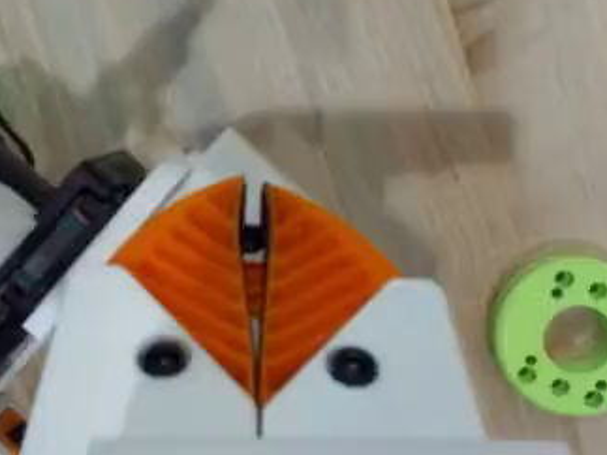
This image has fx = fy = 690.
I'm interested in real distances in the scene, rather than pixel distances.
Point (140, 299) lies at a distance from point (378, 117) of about 29.1 cm.
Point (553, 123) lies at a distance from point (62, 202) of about 29.6 cm.
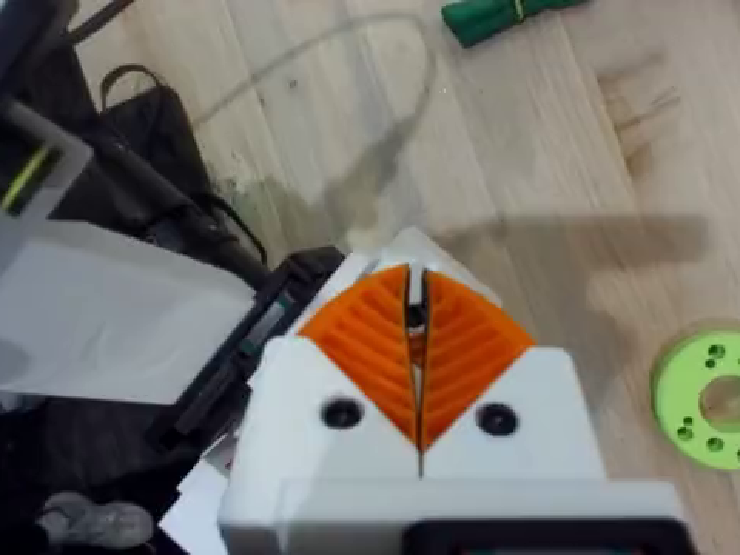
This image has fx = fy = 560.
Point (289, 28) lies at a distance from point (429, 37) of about 10.5 cm.
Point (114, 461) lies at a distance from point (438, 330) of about 162.7 cm.
